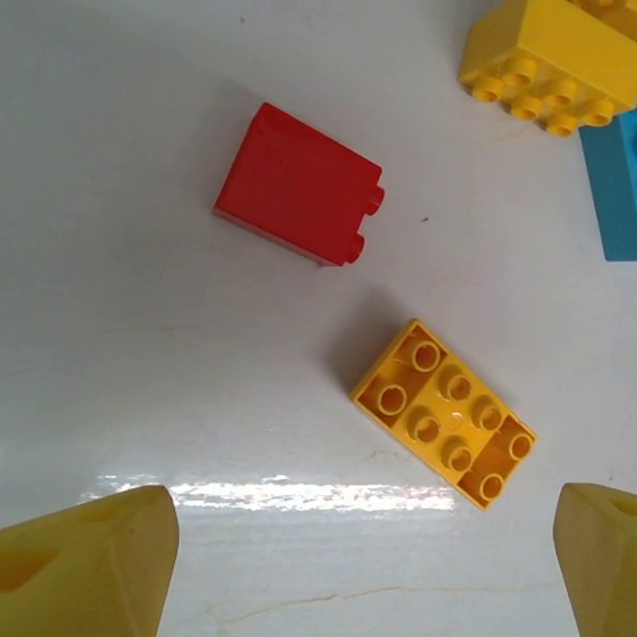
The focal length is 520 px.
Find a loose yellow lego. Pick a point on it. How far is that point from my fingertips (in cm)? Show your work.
Where the fingertips would meet: at (365, 511), depth ≈ 9.4 cm
Loose yellow lego: at (445, 430), depth ≈ 16.2 cm
Forward = object depth − fingertip depth = 16.2 − 9.4 = 6.8 cm
Right of the fingertips ≈ 2.6 cm
Down from the fingertips ≈ 0.0 cm
Total distance = √(forward² + right² + down²) = √(6.8² + 2.6² + 0.0²) = 7.3 cm
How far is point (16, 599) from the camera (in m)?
0.058
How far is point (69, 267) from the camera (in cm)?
13.8
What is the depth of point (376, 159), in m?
0.166
